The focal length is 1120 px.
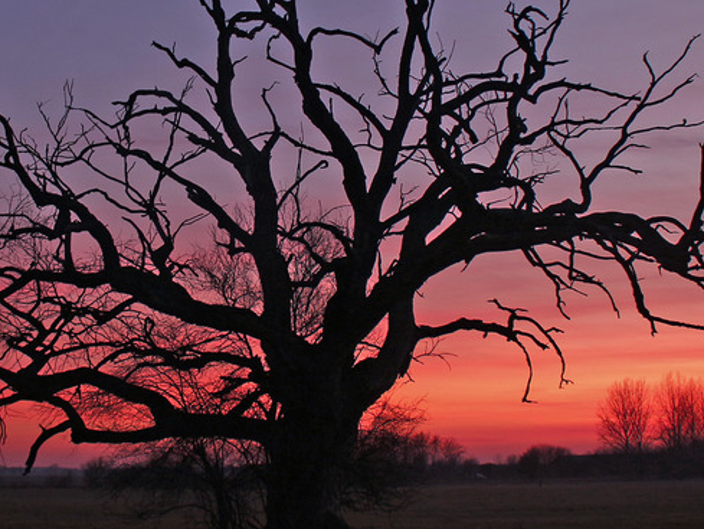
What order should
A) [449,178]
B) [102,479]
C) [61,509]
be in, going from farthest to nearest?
[61,509]
[102,479]
[449,178]

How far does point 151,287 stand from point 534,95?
24.0ft

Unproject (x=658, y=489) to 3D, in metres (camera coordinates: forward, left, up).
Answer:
(73.66, -19.76, -14.46)

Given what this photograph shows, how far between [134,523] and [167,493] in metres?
20.6

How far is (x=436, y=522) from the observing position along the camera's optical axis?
37.0 m

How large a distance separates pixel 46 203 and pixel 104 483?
638cm

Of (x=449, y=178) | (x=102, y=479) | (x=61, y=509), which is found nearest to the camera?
(x=449, y=178)

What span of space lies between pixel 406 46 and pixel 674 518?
21.5 metres

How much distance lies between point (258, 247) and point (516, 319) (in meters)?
4.87

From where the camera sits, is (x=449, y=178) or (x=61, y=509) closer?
(x=449, y=178)

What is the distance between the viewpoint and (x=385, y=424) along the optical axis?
22.4m

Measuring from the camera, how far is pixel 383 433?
874 inches

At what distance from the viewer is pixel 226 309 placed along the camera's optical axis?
19134 mm

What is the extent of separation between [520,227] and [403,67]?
344 centimetres

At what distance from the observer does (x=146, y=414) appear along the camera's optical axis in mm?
21296

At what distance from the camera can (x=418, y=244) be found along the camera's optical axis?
2042 cm

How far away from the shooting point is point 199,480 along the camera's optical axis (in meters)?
20.7

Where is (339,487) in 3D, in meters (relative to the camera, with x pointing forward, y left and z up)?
(21.46, 0.25, -4.22)

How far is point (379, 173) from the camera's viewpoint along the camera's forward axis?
19239mm

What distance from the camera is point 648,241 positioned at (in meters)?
18.7

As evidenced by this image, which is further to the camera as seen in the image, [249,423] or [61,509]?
[61,509]

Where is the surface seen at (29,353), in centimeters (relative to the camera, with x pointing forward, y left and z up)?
(1871, 540, -149)
